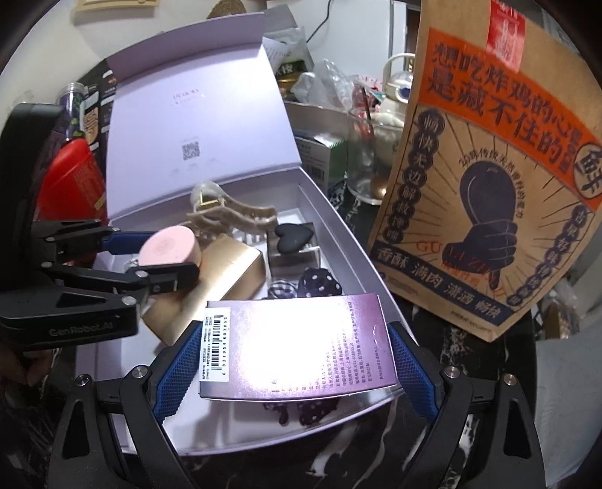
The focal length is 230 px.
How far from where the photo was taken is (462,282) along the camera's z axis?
0.456ft

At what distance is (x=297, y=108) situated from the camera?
248 mm

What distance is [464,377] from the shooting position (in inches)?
2.40

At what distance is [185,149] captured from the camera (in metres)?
0.206

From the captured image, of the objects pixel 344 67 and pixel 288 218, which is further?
pixel 344 67

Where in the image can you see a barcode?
(219,343)

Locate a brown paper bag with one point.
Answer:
(489, 169)

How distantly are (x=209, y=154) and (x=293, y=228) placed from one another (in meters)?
0.121

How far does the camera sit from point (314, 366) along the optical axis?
3.64 inches

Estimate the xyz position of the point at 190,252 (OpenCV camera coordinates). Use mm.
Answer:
(-74, -3, 150)

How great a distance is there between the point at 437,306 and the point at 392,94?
0.286 metres

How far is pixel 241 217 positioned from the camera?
0.210m

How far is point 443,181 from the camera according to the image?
0.111 m

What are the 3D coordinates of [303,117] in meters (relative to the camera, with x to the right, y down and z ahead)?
(0.008, -0.174, 0.253)

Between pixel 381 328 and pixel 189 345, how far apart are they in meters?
0.089

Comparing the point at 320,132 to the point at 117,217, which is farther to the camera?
the point at 320,132

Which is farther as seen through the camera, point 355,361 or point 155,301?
point 155,301

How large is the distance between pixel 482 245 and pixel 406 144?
8.2cm

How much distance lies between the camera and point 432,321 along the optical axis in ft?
0.571
